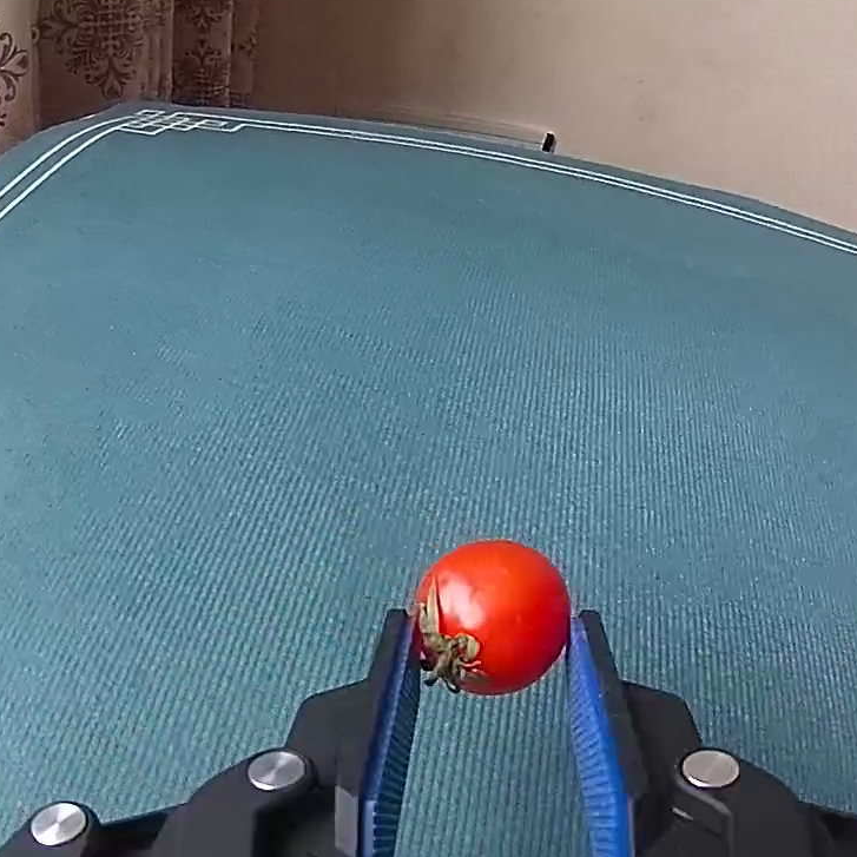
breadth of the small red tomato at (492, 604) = 2.6 centimeters
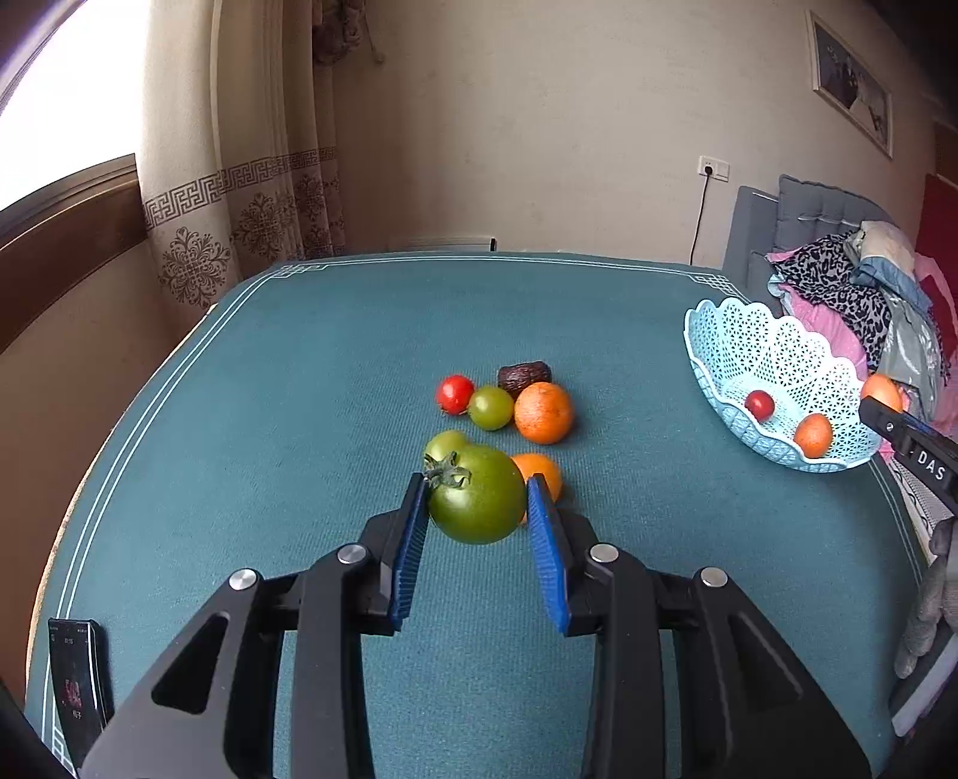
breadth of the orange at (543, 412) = 4.0 centimeters
